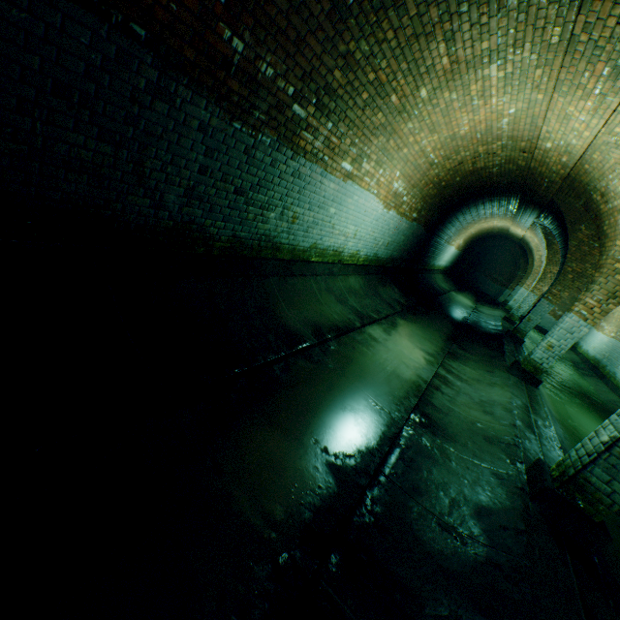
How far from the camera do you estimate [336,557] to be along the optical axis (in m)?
2.16

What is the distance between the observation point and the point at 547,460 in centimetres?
430

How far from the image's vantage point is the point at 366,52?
11.8 ft

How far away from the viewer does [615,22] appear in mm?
3023

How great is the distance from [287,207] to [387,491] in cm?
380

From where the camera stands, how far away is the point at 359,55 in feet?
11.7

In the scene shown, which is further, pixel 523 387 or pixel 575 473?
pixel 523 387

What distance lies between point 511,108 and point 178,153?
5774mm

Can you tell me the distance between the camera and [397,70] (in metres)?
4.05

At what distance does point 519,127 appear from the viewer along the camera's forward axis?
6066 millimetres

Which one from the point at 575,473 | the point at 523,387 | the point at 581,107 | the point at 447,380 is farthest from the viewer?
the point at 523,387

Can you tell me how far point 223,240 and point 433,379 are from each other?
440 cm

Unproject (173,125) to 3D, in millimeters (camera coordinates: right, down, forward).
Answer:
(-1199, -1625, 2730)

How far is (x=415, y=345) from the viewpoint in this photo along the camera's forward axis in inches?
287

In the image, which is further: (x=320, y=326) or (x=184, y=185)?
(x=320, y=326)

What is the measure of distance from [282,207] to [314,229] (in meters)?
1.14

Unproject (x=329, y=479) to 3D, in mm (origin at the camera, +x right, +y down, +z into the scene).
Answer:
(183, 1556, 2854)

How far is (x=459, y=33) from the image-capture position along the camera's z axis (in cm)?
373

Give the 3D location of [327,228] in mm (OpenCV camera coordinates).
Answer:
(343, -1565, 5926)

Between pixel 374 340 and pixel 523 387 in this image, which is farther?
pixel 523 387

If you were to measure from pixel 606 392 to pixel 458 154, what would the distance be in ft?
42.3

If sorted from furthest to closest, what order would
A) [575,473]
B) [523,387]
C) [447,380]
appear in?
[523,387] → [447,380] → [575,473]

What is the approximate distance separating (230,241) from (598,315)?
7737 millimetres
